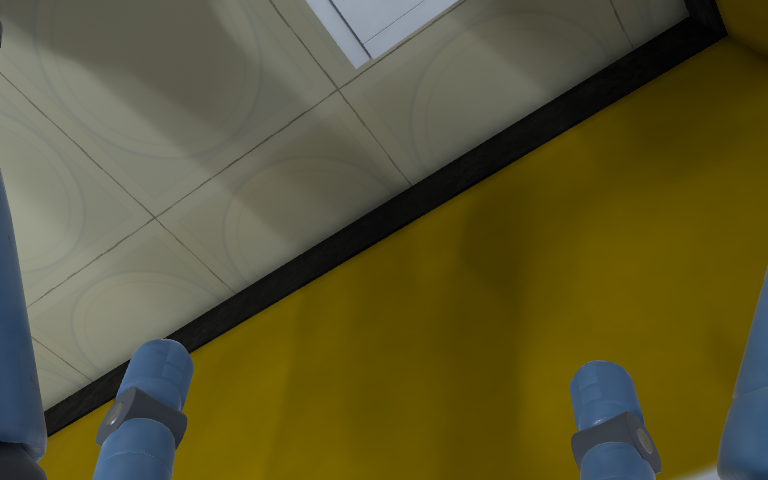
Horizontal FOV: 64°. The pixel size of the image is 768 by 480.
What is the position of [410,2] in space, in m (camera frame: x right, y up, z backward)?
(0.024, 0.216, -0.560)

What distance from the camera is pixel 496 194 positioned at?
4.332ft

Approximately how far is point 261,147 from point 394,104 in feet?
1.120

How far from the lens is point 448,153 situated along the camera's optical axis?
1.522m

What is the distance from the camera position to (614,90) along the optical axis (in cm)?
131.5

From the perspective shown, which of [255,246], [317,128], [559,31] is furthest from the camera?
[255,246]

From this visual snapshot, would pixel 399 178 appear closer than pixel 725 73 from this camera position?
No

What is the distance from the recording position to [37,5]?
131.4 centimetres

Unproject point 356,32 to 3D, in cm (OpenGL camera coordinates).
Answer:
(-2.6, 19.3, -57.4)

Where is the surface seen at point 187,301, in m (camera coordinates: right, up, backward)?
(-0.563, -0.176, -1.764)

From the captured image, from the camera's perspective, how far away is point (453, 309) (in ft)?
3.704

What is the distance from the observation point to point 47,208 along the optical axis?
62.52 inches

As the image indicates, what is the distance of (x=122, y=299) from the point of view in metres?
1.756

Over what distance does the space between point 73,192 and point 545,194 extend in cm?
116.1

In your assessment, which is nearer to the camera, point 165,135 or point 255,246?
point 165,135

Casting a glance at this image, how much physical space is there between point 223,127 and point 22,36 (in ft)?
1.515

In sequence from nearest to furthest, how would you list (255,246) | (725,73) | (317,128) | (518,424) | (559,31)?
(518,424) < (725,73) < (559,31) < (317,128) < (255,246)

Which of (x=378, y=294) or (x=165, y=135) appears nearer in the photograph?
(x=378, y=294)

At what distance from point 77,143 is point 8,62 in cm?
22.2

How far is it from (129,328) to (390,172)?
91.9 centimetres

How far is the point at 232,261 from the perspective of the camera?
168.9 centimetres

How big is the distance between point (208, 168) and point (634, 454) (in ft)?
4.810

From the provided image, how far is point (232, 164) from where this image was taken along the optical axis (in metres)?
1.528
